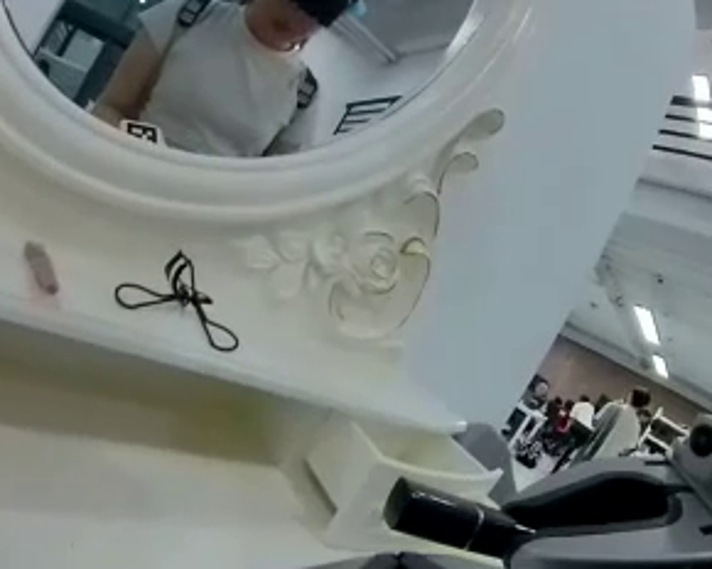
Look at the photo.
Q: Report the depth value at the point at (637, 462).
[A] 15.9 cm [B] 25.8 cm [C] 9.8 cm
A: [A]
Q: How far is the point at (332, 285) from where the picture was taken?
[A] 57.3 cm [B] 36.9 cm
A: [B]
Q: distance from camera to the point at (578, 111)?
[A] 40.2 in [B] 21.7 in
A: [B]
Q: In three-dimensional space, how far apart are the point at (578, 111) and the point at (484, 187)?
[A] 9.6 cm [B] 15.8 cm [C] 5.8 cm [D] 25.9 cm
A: [D]
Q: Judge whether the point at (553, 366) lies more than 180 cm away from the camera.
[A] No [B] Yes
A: [B]
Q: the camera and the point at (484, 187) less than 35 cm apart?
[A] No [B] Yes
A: [A]
